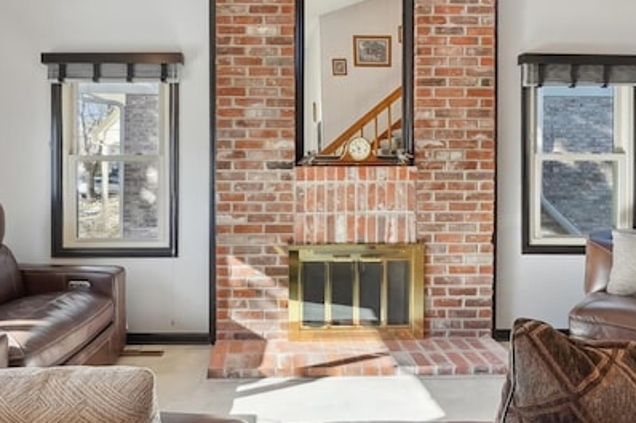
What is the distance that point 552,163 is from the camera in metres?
3.69

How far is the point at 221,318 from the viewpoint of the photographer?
11.2 ft

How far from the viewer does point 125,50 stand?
327 cm

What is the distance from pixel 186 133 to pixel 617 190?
9.92 ft

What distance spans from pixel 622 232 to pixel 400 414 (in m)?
1.66

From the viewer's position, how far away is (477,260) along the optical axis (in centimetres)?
355

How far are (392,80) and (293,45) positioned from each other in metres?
0.72

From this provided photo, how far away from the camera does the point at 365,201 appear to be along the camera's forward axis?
3.40 meters

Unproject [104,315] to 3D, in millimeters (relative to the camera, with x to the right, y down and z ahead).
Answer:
(-1194, 574, 2843)

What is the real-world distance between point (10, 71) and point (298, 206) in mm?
2137

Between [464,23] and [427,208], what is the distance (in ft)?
4.13

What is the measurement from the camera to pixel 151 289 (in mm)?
3457

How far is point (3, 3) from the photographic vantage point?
3.20 m

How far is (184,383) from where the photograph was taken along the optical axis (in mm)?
2901

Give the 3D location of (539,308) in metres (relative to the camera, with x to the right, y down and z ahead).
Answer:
(1.51, 0.65, 3.69)

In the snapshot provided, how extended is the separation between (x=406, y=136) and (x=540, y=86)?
97cm

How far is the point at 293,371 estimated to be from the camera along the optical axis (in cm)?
301

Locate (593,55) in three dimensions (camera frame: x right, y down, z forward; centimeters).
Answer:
(184, -106, 349)
